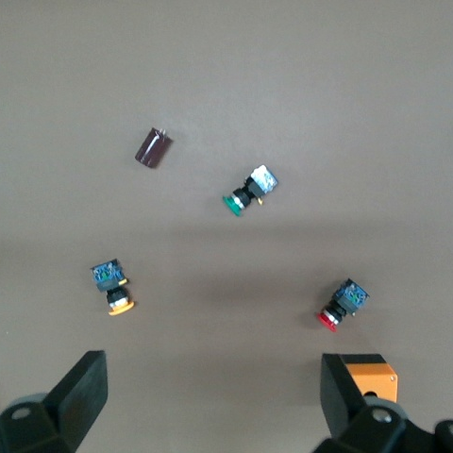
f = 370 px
In the gripper frame, the vertical correction needed to align with the orange box seen at (x=373, y=371) is 192mm down.
Horizontally, the orange box seen at (x=373, y=371) is offset from the gripper to the right.
Measured along the approach axis, the fingertips are short of the orange box seen at (x=373, y=371) by 346mm.
